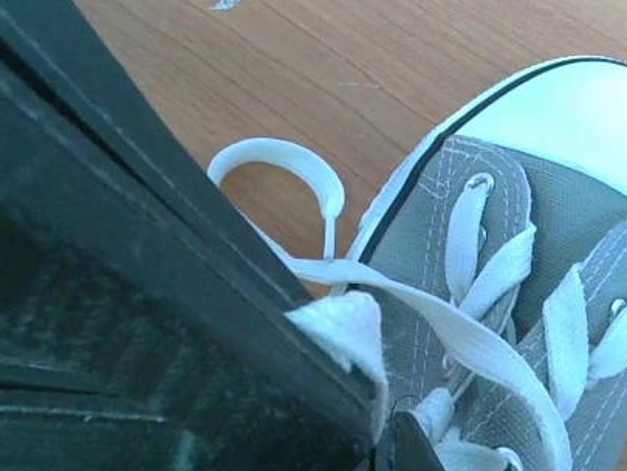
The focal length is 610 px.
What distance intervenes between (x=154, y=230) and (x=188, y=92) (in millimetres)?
187

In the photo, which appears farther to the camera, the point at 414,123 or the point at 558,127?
the point at 414,123

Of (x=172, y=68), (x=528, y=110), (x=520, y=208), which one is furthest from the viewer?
(x=172, y=68)

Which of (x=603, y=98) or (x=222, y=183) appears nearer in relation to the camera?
(x=603, y=98)

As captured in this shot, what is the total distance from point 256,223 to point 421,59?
0.093 meters

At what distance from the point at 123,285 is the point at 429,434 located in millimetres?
79

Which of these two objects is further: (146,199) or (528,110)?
(528,110)

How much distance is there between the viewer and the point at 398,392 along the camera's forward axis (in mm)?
136

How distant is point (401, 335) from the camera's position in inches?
5.71

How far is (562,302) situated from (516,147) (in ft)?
0.186

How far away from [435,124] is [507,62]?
43 millimetres

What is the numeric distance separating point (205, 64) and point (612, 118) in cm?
14.4

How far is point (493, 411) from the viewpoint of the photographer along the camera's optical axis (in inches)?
4.26

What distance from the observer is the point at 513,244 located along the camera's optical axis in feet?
0.450

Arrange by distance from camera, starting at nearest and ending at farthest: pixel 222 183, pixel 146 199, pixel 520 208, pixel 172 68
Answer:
pixel 146 199, pixel 520 208, pixel 222 183, pixel 172 68

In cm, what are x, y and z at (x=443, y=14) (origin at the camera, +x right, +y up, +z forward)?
(5.3, 8.9, 24.1)

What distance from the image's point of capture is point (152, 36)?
23.6cm

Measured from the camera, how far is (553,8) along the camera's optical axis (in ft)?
0.796

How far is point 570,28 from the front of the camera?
238mm

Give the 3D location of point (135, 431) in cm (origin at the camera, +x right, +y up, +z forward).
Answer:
(-1.5, -1.7, 5.3)

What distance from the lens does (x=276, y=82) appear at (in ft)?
0.738

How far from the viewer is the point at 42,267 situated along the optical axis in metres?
0.038

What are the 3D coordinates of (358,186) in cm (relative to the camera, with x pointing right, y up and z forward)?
(1.5, 1.6, 20.4)
